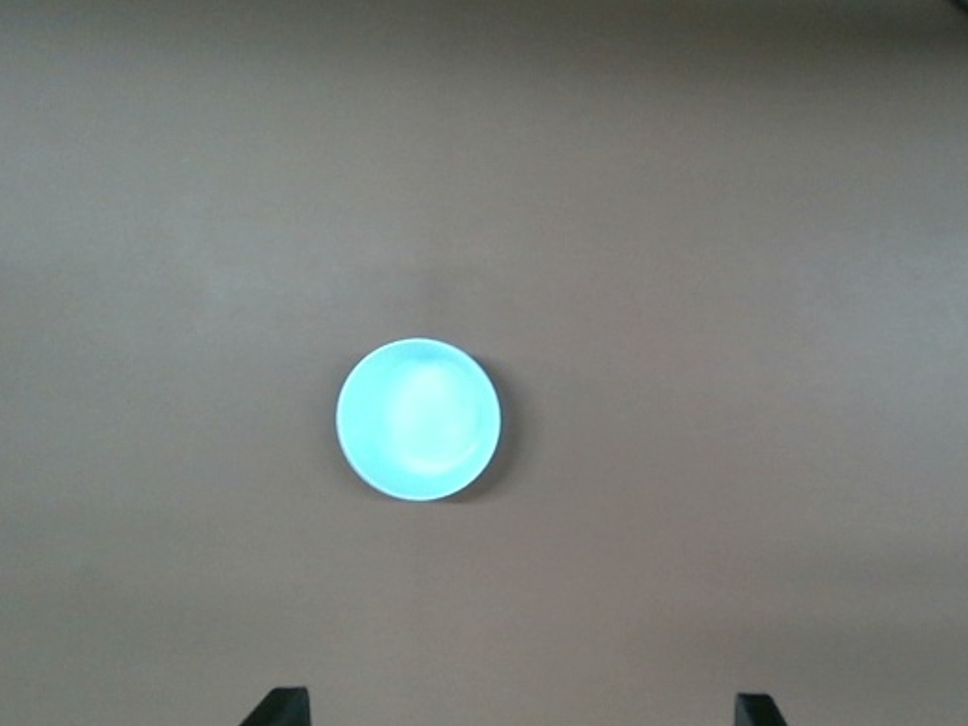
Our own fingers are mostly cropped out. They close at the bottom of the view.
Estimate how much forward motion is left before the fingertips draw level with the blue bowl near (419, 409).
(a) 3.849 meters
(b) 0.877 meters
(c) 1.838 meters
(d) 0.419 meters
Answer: (d) 0.419 meters
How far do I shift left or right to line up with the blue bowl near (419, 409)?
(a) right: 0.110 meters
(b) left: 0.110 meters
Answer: (b) left: 0.110 meters
